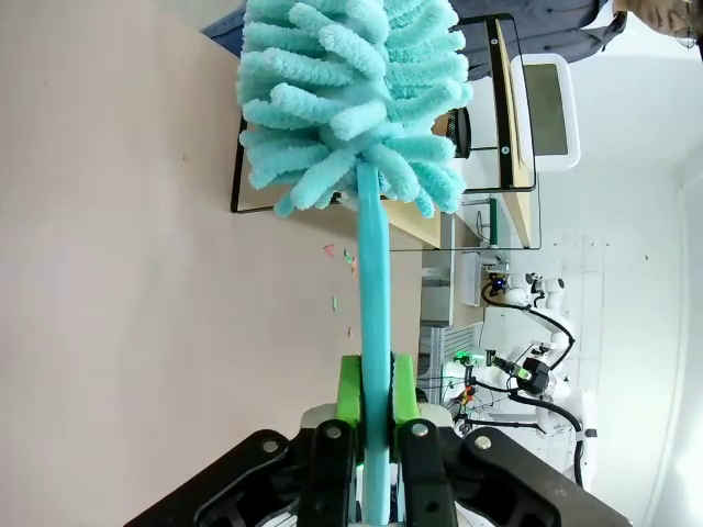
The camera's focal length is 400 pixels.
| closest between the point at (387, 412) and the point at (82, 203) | point at (387, 412) |
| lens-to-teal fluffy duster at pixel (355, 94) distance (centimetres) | 11.6 |
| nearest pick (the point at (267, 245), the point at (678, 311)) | point at (267, 245) |
